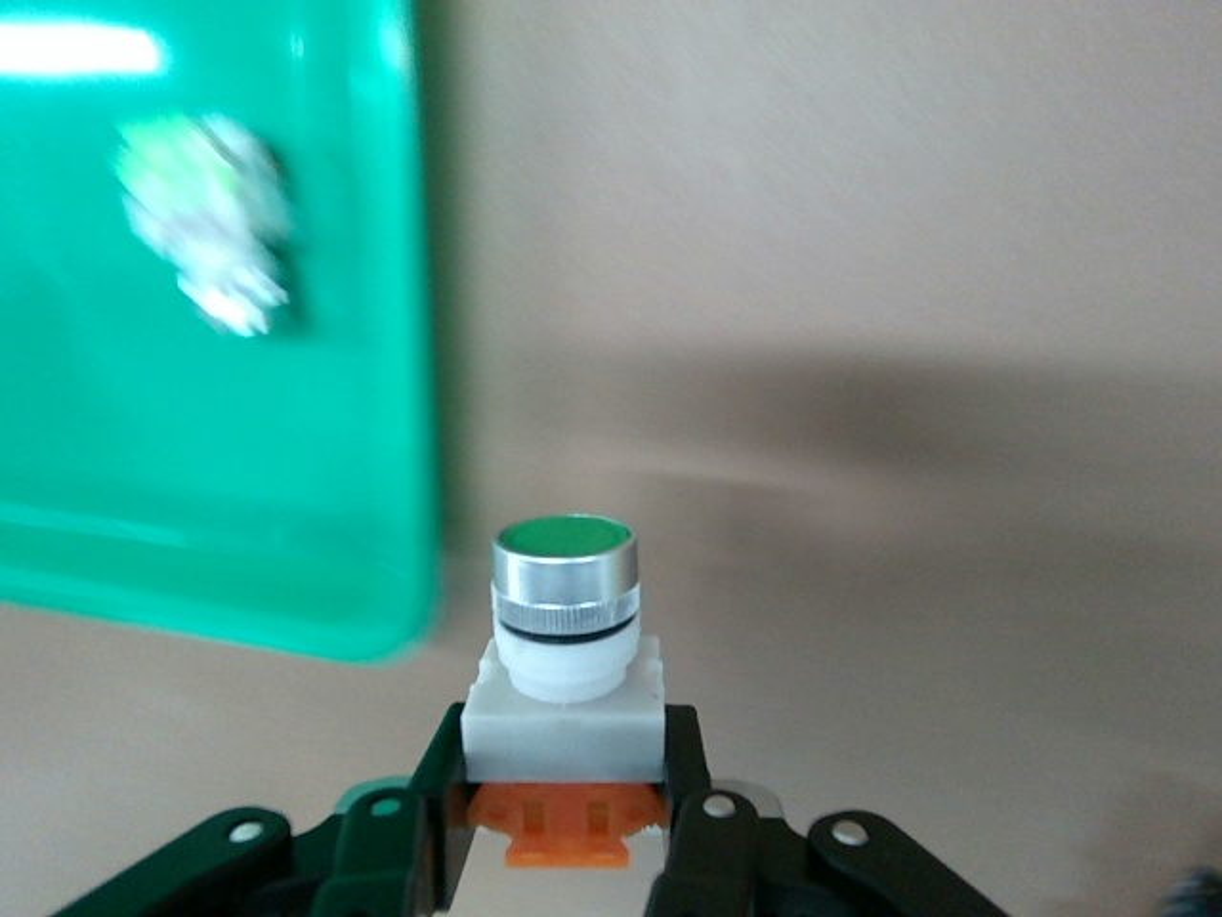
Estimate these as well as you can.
Q1. Please work out how wide the silver green-capped button seen at <566, 581> is.
A1. Maybe 3 centimeters.

